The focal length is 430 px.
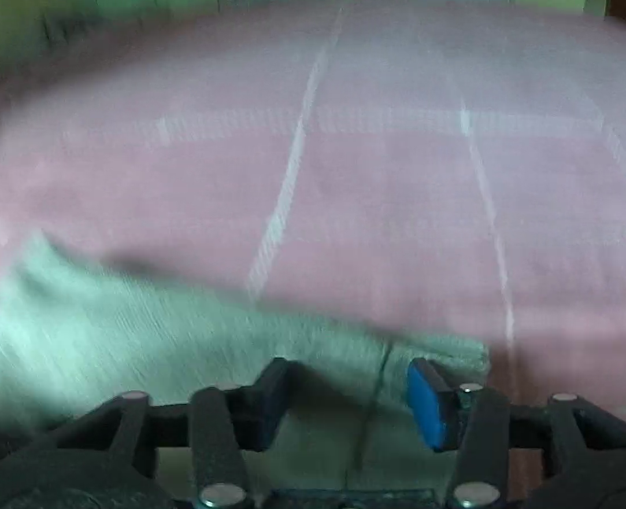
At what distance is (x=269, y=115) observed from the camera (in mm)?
444

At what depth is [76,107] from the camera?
603 mm

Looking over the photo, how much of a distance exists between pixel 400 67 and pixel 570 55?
32.5 centimetres

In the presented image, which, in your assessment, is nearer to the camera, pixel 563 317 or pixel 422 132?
pixel 563 317

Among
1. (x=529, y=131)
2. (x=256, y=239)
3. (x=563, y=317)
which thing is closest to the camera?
(x=563, y=317)

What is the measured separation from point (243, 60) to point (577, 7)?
1626 millimetres

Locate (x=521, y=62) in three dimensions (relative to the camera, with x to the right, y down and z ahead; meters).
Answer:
(0.297, -0.288, 0.526)

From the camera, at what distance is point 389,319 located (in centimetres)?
22.9

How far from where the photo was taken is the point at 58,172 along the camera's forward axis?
17.11 inches

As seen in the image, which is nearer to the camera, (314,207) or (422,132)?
(314,207)

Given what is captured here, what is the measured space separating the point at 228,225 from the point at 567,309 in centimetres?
23.7

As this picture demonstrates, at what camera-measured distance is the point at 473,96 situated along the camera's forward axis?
1.428ft

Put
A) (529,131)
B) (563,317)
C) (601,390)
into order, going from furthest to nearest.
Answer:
(529,131)
(563,317)
(601,390)

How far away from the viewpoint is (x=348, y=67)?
53.4 cm

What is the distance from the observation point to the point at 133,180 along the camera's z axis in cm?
38.3

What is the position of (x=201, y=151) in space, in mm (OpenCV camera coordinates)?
(-111, -102, 404)

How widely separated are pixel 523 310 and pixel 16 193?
529mm

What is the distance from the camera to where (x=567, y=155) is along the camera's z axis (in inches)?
13.09

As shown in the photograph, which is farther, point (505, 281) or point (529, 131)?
point (529, 131)

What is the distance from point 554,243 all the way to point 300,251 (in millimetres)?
172

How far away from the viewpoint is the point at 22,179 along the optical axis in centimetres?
44.3

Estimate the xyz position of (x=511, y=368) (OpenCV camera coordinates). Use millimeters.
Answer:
(100, 58, 194)

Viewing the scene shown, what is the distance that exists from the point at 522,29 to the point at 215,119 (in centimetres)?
64.2
